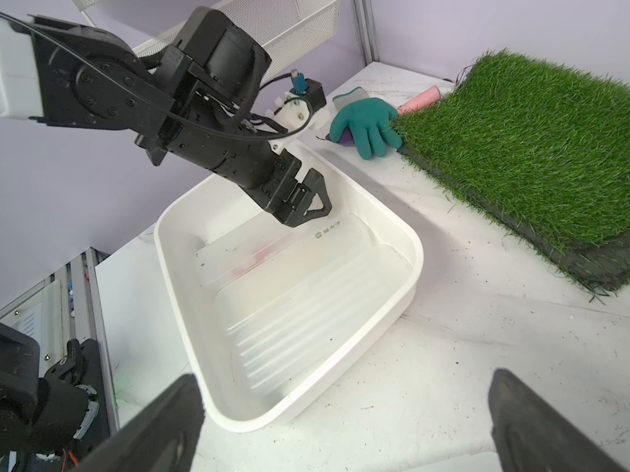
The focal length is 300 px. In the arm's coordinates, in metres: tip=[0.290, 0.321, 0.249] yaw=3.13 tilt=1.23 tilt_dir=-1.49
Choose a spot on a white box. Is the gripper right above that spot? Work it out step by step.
White box: at (419, 251)
Going straight down, the gripper lands at: (406, 471)
Offset right in the image ≈ 0.041 m
Offset up in the image ≈ 0.152 m
Image right, in the arm's axes = (cos(yaw), sin(yaw)) = (cos(3.13), sin(3.13)) = (-1.000, 0.012)
Image up, in the arm's axes = (-sin(yaw), cos(yaw)) = (-0.012, -1.000)
Move = offset right × image right + offset up × image up = 0.041 × (-1.000, 0.012) + 0.152 × (-0.012, -1.000) = (-0.043, -0.152) m
Target = tip + move = (0.290, 0.321) + (-0.043, -0.152) = (0.247, 0.169) m
Distance to move = √((-0.043)² + (-0.152)²) = 0.158 m
Lined up (within 0.02 m)? 0.158 ≥ 0.02, so no
